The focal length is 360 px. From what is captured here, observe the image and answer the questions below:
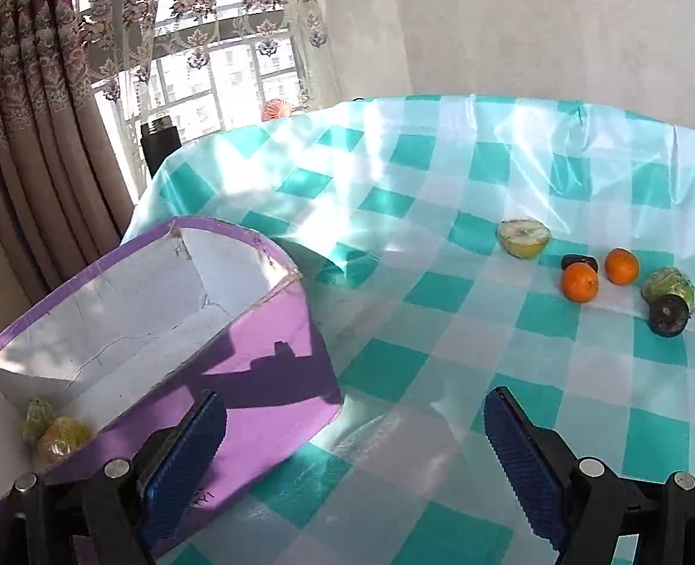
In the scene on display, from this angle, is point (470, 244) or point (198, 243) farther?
point (470, 244)

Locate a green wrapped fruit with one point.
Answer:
[39,417]

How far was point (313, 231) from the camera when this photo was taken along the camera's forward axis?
16.22 inches

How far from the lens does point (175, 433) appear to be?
0.083m

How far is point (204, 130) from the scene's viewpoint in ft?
4.056

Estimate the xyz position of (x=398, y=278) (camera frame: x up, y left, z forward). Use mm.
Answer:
(5, -57, 399)

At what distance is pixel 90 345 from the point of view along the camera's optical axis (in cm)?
33.2

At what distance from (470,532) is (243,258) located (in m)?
0.267

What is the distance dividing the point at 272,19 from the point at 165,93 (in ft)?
1.554

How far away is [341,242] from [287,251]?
6.3 cm

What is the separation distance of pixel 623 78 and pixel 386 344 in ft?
2.649

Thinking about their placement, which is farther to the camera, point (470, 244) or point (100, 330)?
point (470, 244)

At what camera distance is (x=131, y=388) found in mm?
324

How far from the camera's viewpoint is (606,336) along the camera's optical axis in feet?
0.840

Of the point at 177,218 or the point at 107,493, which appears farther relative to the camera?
the point at 177,218

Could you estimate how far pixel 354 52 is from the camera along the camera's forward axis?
0.954 meters

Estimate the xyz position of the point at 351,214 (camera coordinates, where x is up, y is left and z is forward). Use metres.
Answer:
(0.081, -0.005, 0.426)

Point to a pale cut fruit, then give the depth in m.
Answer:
(523, 238), 0.367 m

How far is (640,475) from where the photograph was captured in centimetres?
15.1

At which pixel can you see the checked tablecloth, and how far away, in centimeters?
(472, 191), 45.0 centimeters
